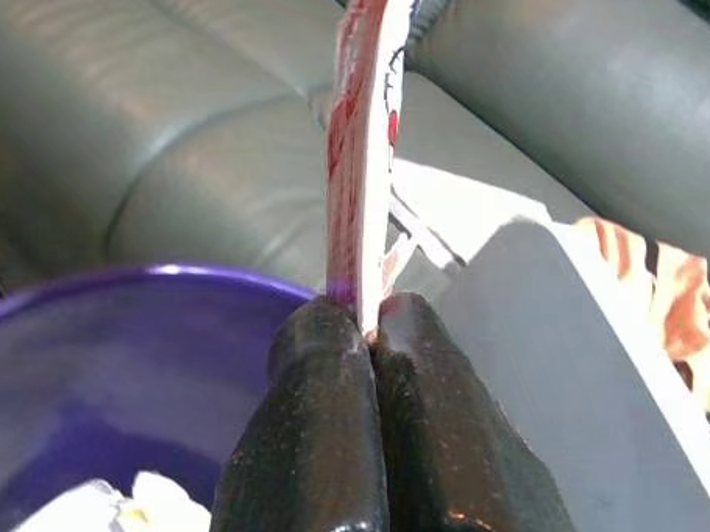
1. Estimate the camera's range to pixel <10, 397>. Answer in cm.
Close to 26.6cm.
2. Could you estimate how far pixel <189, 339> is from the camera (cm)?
Depth: 30.7cm.
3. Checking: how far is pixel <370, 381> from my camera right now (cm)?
Estimated at 7.3cm.
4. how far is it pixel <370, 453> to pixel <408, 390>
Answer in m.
Just about 0.011m.
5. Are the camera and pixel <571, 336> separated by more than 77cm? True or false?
false
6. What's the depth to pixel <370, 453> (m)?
Depth: 0.061m.
